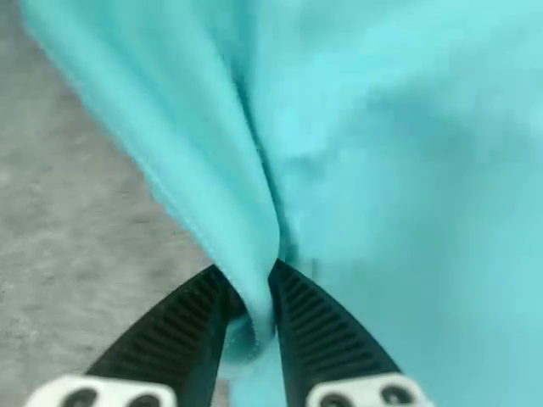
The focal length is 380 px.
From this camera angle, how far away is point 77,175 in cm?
13.1

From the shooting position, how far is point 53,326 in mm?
155

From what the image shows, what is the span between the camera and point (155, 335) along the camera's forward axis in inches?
3.60

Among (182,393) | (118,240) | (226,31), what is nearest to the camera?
(182,393)

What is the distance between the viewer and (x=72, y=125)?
0.12 meters

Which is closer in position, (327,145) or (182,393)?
(182,393)

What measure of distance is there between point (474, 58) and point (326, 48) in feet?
0.15

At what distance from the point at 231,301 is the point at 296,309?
0.02 m

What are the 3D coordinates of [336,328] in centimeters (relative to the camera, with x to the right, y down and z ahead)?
(1.7, 3.2, 9.7)

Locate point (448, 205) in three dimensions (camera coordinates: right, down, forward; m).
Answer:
(0.062, 0.002, 0.133)

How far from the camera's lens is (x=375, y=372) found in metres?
0.08

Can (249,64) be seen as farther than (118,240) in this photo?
No

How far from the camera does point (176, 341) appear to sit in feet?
0.30

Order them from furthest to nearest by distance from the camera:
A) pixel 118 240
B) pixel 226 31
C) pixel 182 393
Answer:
pixel 118 240
pixel 226 31
pixel 182 393

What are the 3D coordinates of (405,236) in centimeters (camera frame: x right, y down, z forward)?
(4.8, 1.3, 13.7)

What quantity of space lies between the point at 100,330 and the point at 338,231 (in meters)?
0.10

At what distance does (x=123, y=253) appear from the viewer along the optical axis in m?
0.14

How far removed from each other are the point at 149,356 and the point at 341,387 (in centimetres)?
4.1

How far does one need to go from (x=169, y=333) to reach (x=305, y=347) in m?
0.03

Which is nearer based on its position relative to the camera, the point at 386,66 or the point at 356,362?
the point at 356,362

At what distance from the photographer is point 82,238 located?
0.14 m

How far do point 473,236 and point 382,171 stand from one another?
4.0cm

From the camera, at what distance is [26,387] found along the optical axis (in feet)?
0.55
